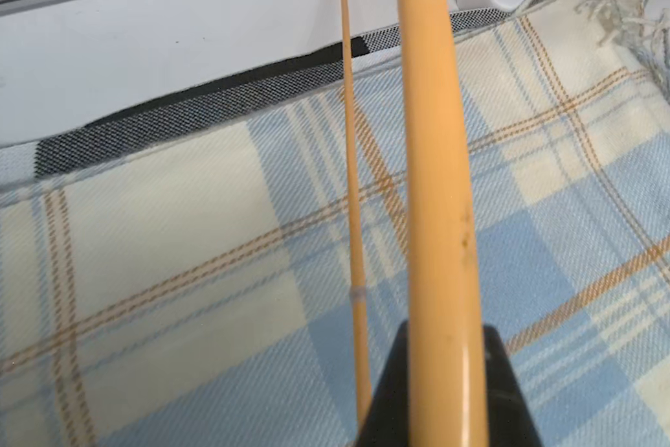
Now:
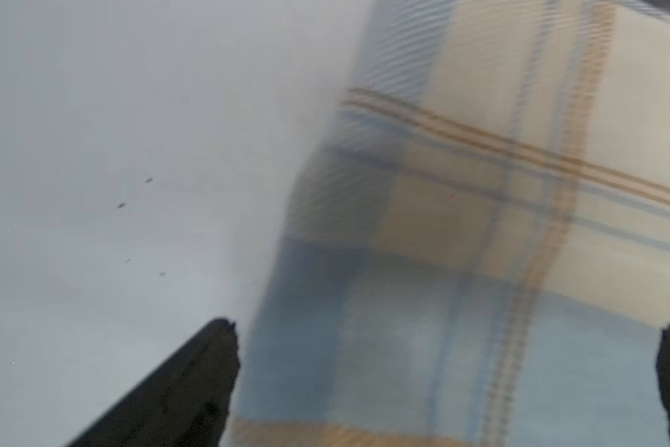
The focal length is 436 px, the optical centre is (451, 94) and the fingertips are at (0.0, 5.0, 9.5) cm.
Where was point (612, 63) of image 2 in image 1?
[76, 232]
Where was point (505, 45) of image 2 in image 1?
out of view
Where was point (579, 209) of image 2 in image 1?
[83, 362]
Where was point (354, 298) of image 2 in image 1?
out of view
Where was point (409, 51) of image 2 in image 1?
out of view
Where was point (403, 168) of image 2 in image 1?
out of view
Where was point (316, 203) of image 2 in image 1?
out of view
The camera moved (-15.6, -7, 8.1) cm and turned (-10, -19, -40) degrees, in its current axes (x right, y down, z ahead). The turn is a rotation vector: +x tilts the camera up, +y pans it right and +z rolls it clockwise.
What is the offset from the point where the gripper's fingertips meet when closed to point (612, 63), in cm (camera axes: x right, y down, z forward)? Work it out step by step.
Match in image 1: (76, 232)
Lens distortion: small
Without the rotation = (76, 232) rotated by (10, 19, 40) degrees = (291, -38)
Parallax in x = 291 - 612 = -321 px
Pixels from centre = 291 - 451 = -160 px
Depth = (focal length × move right - pixels from centre × move ahead) / parallax = (436 × (-15.6) - (-160) × 8.1) / (-321) = (-6801.6 - (-1296)) / (-321) = -5505.6 / (-321) = 17.2 cm
Right of the camera = (x - centre x) × depth / focal length = (612 - 451) × 17.2 / 436 = 6.4 cm
Down from the camera = (y - centre y) × depth / focal length = (63 - 94) × 17.2 / 436 = -1.2 cm
Offset = (right, down, depth) - fingertips = (6.4, -1.2, 17.2) - (0.0, 5.0, 9.5) = (6.4, -6.2, 7.7) cm
If I closed now, would that point be between the fingertips? no
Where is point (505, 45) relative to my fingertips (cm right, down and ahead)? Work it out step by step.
Match in image 1: out of view, so can't triangulate
Depth by eye ≈ 16.6 cm
Right of the camera = (x - centre x) × depth / focal length = (505 - 451) × 16.6 / 436 = 2.1 cm
Down from the camera = (y - centre y) × depth / focal length = (45 - 94) × 16.6 / 436 = -1.9 cm
Offset = (right, down, depth) - fingertips = (2.1, -1.9, 16.6) - (0.0, 5.0, 9.5) = (2.1, -6.9, 7.1) cm
If I closed now, would that point be between the fingertips? no
